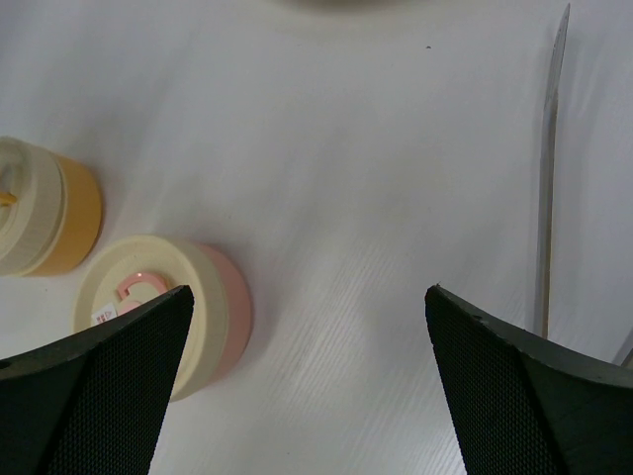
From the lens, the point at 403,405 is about 10 in away.
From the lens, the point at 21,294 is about 15 in away.
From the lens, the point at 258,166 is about 12 in away.
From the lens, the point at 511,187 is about 10 in away.
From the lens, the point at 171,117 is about 13 in away.
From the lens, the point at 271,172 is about 12 in away.
